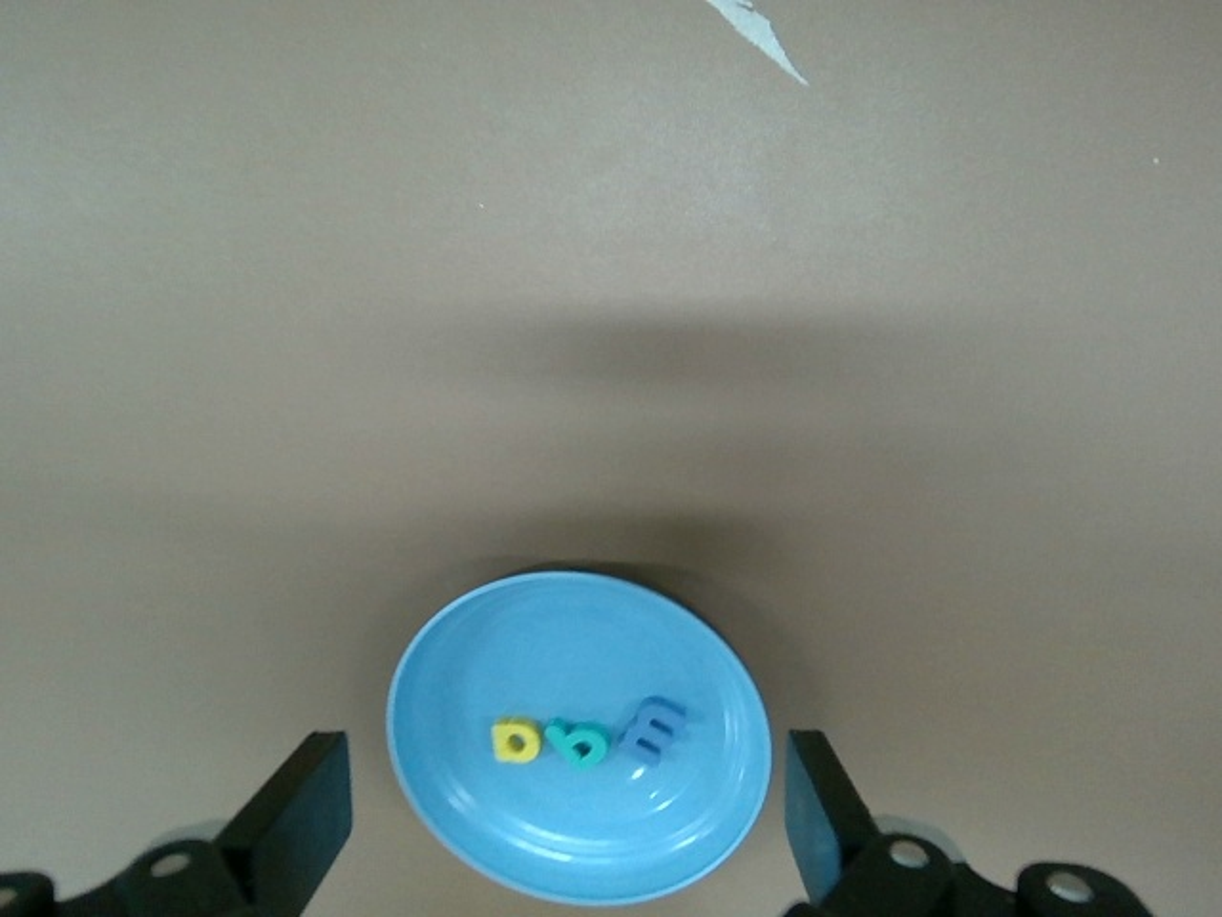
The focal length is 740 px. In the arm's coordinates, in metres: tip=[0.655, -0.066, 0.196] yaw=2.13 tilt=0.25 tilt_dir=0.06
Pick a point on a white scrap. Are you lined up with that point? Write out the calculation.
White scrap: at (758, 37)
Going straight down, the gripper lands at: (645, 469)
Error right in the image ~ 0.047 m
Error up in the image ~ 0.183 m
Image right, in the arm's axes = (cos(yaw), sin(yaw)) = (cos(2.13), sin(2.13)) = (-0.531, 0.848)
Image up, in the arm's axes = (-sin(yaw), cos(yaw)) = (-0.848, -0.531)
Move = error right * image right + error up * image up = 0.047 * (-0.531, 0.848) + 0.183 * (-0.848, -0.531) = (-0.180, -0.057) m
Goal = tip + move = (0.655, -0.066) + (-0.180, -0.057) = (0.475, -0.123) m
Length of the move = sqrt((-0.180)**2 + (-0.057)**2) = 0.189 m
Lined up (within 0.02 m)? 0.189 >= 0.02, so no
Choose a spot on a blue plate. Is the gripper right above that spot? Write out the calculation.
Blue plate: at (438, 803)
Going straight down, the gripper lands at: (645, 469)
Error right in the image ~ -0.112 m
Error up in the image ~ -0.187 m
Image right, in the arm's axes = (cos(yaw), sin(yaw)) = (cos(2.13), sin(2.13)) = (-0.531, 0.848)
Image up, in the arm's axes = (-sin(yaw), cos(yaw)) = (-0.848, -0.531)
Move = error right * image right + error up * image up = -0.112 * (-0.531, 0.848) + (-0.187) * (-0.848, -0.531) = (0.218, 0.004) m
Goal = tip + move = (0.655, -0.066) + (0.218, 0.004) = (0.873, -0.062) m
Length of the move = sqrt(0.218**2 + 0.004**2) = 0.218 m
Lined up (within 0.02 m)? 0.218 >= 0.02, so no
